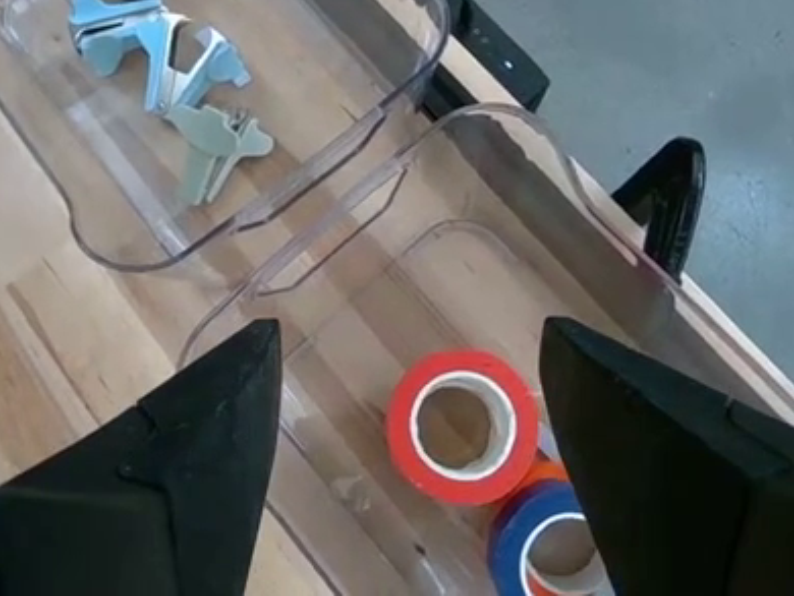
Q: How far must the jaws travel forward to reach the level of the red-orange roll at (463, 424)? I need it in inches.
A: 6.4in.
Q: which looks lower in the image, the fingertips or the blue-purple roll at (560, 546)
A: The blue-purple roll at (560, 546).
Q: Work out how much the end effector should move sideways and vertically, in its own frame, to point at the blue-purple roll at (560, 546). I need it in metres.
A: Right 0.078m / down 0.174m.
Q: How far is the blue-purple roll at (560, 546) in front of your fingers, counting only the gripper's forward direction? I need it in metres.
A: 0.124m.
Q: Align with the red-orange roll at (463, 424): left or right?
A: Right.
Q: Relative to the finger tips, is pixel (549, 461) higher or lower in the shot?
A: Lower.
